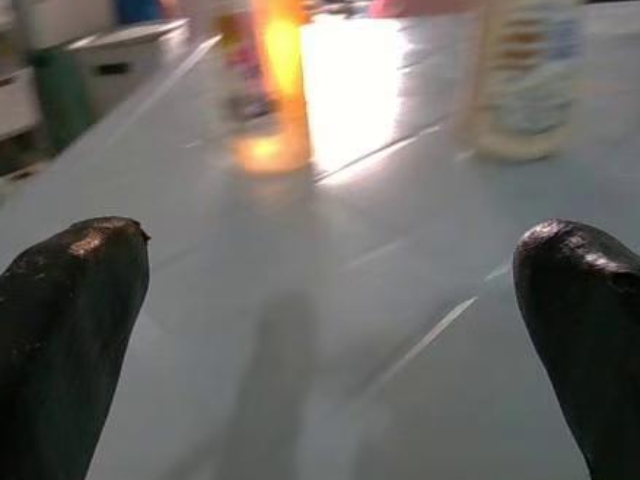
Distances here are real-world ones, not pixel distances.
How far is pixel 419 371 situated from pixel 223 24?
7.87 inches

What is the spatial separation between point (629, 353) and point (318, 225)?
0.222 metres

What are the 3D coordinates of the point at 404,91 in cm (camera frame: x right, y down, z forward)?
(6.8, -12.0, 48.1)

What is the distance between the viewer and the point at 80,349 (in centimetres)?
7.4

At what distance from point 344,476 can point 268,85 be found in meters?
0.215

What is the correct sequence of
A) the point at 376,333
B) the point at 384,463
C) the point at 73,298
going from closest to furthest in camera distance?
1. the point at 73,298
2. the point at 384,463
3. the point at 376,333

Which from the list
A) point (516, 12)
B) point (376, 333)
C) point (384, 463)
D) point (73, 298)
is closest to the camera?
point (73, 298)

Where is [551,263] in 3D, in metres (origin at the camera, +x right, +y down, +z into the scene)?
(0.035, 0.004, 0.092)

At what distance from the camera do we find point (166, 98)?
52.4 centimetres

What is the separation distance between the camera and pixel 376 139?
0.389m

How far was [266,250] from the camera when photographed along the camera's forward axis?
0.899 ft

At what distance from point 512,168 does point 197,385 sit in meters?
0.213

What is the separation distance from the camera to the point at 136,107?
0.507 m

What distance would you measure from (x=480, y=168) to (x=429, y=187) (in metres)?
0.037

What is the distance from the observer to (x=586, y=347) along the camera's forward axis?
82 mm

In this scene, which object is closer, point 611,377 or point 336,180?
point 611,377

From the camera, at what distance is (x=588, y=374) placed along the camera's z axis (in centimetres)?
8.2

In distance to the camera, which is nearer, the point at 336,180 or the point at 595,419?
the point at 595,419

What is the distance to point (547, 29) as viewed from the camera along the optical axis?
0.290 m

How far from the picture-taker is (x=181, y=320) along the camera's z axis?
229mm

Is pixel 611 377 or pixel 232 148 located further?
pixel 232 148

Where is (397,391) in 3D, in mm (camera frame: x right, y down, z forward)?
(24, 47, 188)
